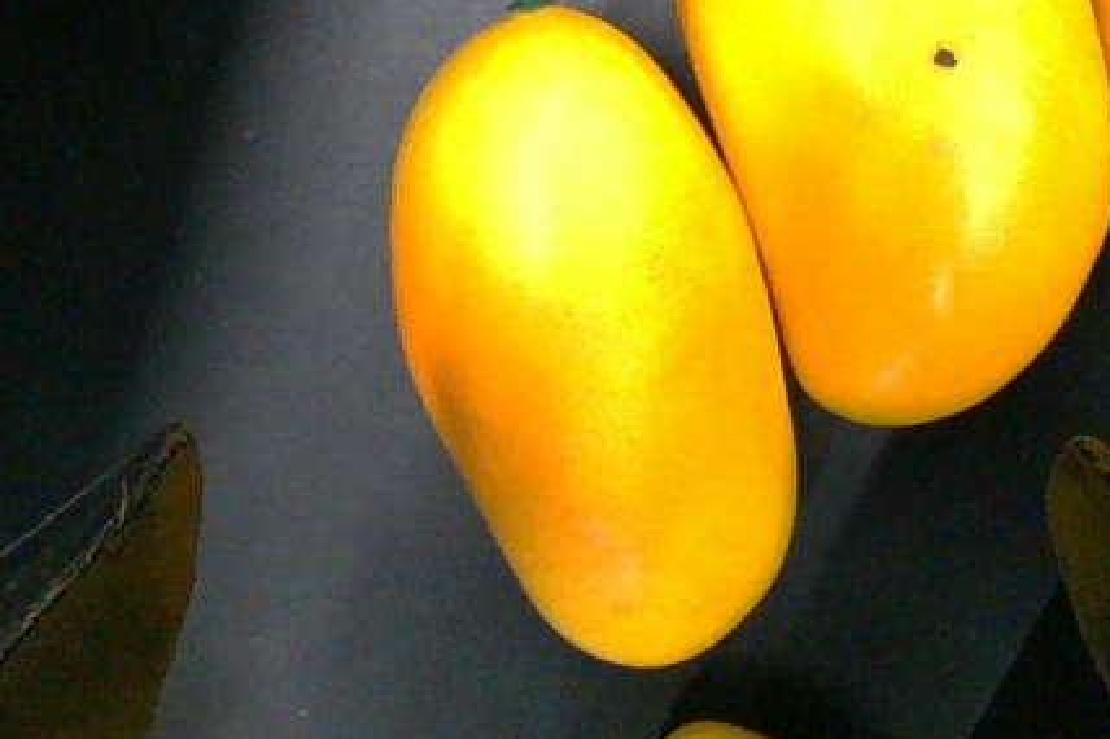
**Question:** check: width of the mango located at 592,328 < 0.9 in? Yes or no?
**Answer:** no

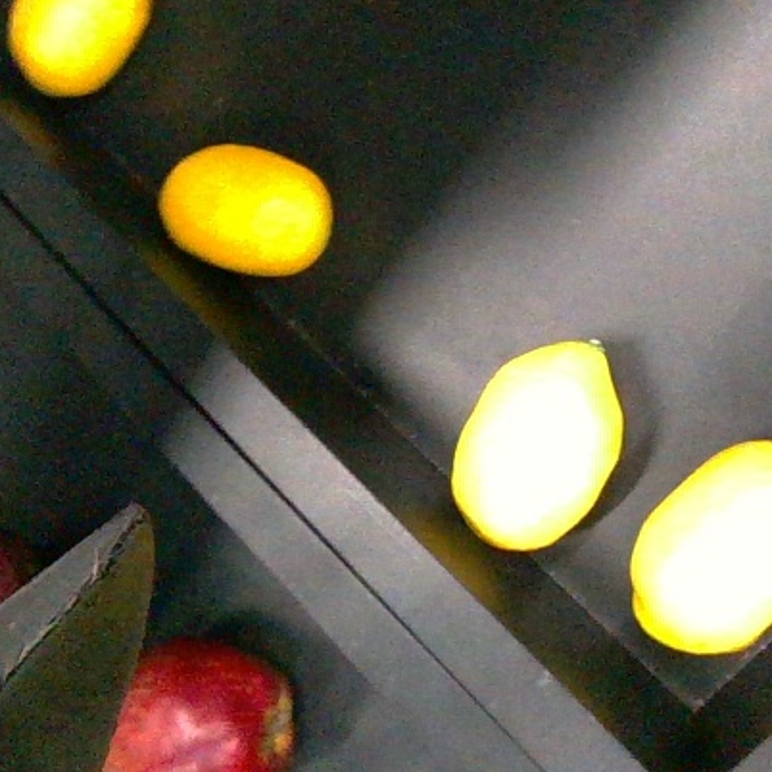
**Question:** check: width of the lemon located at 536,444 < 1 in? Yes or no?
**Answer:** no

